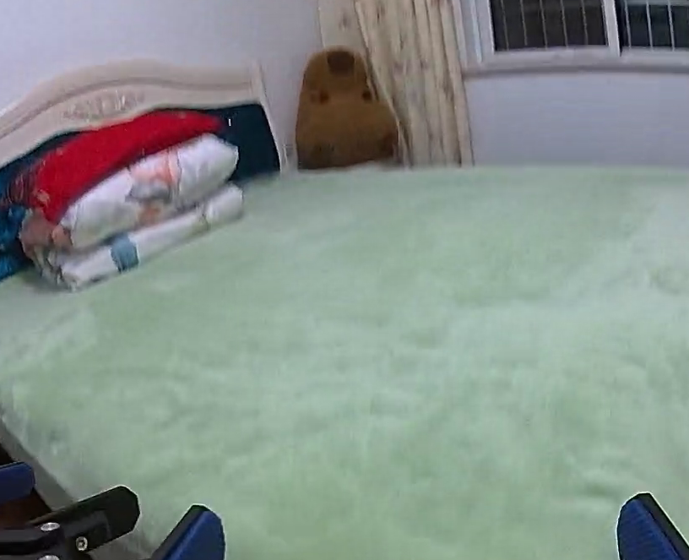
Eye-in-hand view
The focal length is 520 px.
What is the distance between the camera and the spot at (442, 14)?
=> The depth is 231.4 centimeters.
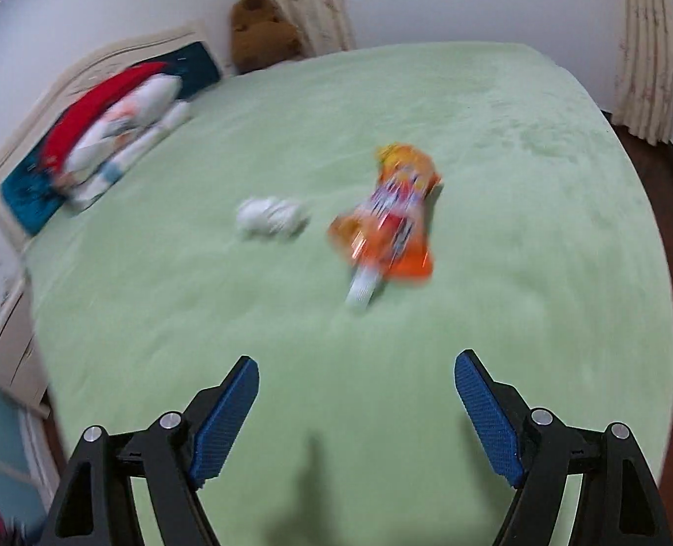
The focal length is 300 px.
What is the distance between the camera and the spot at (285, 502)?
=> The depth is 13.1 centimeters.
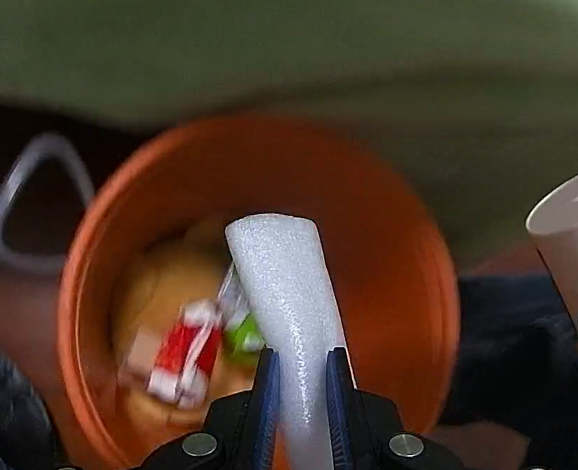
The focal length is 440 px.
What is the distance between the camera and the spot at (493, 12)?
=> The depth is 14.0 centimeters.
